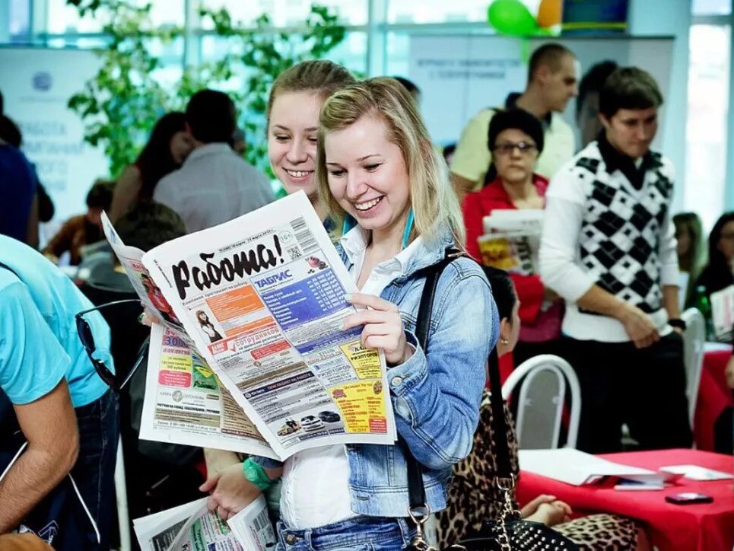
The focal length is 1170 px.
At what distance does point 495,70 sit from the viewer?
891 centimetres

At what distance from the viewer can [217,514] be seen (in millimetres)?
2177

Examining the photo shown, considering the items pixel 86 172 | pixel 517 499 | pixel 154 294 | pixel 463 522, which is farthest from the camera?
pixel 86 172

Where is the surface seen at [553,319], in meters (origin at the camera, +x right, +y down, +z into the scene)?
(0.71, 0.17, 4.48)

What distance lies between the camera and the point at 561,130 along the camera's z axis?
5.43 m

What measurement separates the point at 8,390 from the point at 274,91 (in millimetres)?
775

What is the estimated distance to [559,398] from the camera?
11.9ft

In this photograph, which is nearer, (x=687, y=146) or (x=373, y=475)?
(x=373, y=475)

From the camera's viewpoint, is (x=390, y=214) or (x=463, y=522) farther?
(x=463, y=522)

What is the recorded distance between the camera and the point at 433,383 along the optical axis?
5.63 feet

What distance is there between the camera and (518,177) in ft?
15.2

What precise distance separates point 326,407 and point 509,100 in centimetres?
409

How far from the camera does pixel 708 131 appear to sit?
34.1ft

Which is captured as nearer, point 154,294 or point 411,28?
point 154,294

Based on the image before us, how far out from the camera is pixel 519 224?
14.6 feet

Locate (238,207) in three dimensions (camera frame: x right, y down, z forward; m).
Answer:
(-0.51, -0.27, 4.66)

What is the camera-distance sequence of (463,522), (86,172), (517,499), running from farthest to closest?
(86,172) > (517,499) > (463,522)

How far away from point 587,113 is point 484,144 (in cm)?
188

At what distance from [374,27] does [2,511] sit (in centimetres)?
926

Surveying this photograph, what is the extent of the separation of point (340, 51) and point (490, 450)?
8.70 metres

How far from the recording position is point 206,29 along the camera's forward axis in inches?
442

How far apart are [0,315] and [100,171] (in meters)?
8.68

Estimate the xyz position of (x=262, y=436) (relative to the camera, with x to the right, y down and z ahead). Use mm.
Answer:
(-172, 264, 1922)
